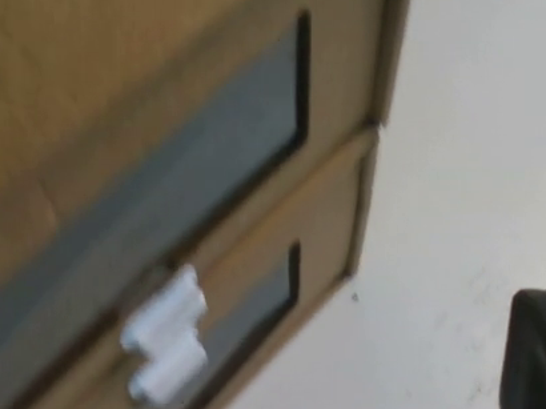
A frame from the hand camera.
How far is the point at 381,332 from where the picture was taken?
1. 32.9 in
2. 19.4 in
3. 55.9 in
2. 19.4 in
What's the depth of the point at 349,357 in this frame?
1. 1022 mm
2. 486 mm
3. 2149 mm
2. 486 mm
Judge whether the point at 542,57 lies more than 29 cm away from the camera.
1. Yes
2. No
1. Yes
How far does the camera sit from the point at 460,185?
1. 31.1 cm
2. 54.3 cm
2. 54.3 cm
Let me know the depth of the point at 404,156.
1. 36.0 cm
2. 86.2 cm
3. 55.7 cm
3. 55.7 cm
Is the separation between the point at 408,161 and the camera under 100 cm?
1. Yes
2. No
1. Yes
